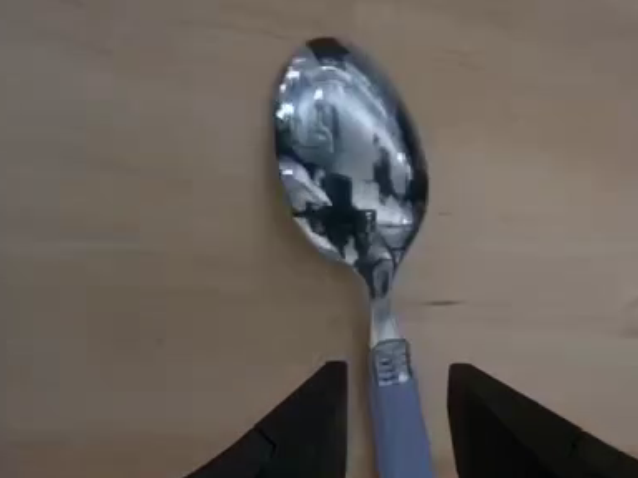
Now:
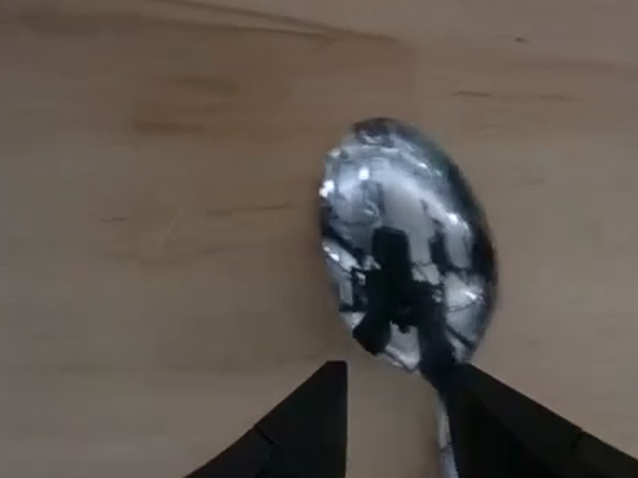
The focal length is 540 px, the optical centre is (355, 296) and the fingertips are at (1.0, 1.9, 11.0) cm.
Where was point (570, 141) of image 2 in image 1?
[486, 38]
